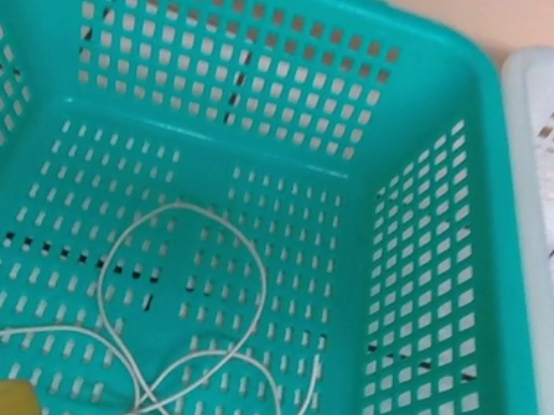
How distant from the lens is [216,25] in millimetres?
307

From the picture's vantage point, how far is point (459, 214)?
25.6 cm

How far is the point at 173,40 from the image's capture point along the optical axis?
12.29 inches

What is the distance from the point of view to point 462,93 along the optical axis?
29.2 centimetres

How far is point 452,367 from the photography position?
0.222m

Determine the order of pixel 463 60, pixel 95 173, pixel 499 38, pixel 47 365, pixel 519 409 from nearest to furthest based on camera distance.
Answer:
pixel 519 409 < pixel 47 365 < pixel 463 60 < pixel 95 173 < pixel 499 38

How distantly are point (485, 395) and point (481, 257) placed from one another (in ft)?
0.183

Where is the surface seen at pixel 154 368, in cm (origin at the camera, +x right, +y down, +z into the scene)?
(-5.5, 7.3, 26.9)

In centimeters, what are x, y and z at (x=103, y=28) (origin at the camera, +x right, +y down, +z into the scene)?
(-9.1, -9.4, 31.0)

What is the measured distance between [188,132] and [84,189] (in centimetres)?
6.8

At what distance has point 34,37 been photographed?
0.304 metres

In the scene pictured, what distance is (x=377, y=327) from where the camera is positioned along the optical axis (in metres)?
0.289

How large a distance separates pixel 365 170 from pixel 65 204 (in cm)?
16.9

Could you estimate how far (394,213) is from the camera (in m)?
0.316

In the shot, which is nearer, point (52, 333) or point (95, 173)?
point (52, 333)

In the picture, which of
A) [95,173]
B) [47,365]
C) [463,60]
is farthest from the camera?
[95,173]

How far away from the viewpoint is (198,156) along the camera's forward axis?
34.0 cm

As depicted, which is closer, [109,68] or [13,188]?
[13,188]

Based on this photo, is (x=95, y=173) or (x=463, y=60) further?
(x=95, y=173)

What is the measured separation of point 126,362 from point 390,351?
120 mm

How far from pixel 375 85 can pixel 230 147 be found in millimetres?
93

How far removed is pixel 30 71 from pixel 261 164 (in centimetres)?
13.4

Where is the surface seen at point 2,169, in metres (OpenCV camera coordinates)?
(-0.138, -0.019, 0.300)
